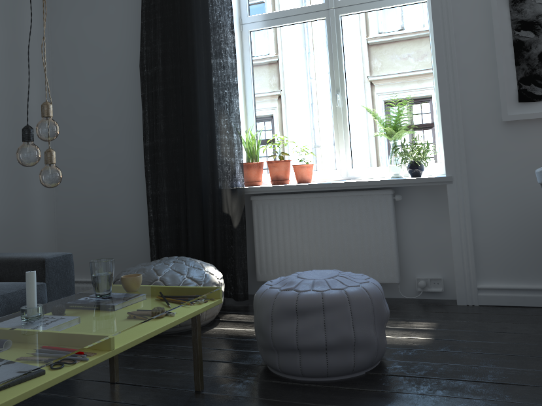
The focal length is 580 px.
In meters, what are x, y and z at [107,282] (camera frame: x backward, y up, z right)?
(-2.42, -0.32, -0.67)

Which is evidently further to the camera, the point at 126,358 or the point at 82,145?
the point at 82,145

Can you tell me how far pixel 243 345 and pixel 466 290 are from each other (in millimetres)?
1404

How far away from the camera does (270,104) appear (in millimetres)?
4484

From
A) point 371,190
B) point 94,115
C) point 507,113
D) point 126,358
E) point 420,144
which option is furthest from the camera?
point 94,115

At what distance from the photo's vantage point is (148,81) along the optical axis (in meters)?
4.19

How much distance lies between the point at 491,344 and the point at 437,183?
1.07 meters

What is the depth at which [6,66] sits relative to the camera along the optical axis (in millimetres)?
4312

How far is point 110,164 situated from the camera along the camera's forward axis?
4540 millimetres

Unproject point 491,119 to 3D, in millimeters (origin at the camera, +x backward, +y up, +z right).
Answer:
(-3396, 500, 1322)

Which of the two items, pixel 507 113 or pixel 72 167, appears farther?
pixel 72 167

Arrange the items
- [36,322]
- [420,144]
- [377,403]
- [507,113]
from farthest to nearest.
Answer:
[36,322] → [420,144] → [507,113] → [377,403]

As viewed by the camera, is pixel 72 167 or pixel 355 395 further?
pixel 72 167

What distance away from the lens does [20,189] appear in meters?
4.46

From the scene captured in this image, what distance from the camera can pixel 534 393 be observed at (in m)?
2.20

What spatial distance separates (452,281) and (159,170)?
6.93 ft

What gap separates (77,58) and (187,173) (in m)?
1.48

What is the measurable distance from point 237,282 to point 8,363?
247 inches

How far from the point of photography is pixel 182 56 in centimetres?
404

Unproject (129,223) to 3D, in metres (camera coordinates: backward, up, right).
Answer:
(-4.50, -0.15, -1.09)

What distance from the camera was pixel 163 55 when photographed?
162 inches

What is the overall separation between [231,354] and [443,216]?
162 cm

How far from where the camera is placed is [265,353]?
2.60 m
